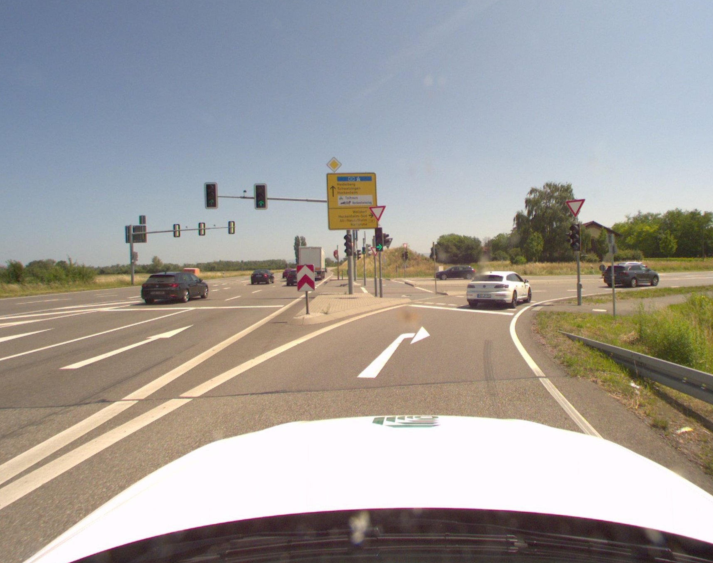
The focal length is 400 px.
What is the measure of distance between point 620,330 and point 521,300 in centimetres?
726

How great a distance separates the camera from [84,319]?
14.0m

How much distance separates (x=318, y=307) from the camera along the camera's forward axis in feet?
46.3

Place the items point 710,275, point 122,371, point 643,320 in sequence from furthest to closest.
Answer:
1. point 710,275
2. point 643,320
3. point 122,371

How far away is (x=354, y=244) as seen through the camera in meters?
44.4

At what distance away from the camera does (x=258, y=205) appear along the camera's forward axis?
848 inches

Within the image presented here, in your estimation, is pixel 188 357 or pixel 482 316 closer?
pixel 188 357

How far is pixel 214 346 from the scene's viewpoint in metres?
8.49

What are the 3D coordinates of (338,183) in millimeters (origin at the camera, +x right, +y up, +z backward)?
(-806, 5205, -21539)

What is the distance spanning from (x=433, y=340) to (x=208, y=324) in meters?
6.84

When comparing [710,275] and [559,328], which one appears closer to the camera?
[559,328]

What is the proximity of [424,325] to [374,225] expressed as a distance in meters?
11.8

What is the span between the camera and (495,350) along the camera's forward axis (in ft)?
23.5

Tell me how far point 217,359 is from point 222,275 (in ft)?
249

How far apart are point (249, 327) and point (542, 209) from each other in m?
70.4

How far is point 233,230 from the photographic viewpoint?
44317 millimetres

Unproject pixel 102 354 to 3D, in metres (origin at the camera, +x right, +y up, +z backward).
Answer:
(-4.52, -1.29, -7.94)

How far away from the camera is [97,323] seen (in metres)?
12.9

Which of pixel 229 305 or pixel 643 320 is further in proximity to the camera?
pixel 229 305

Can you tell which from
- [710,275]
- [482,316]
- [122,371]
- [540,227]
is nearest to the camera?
[122,371]

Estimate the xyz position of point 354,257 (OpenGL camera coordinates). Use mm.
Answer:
(88, 2656, -44399)

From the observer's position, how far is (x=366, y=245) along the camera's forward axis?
33.9 m

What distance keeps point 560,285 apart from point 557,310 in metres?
17.1
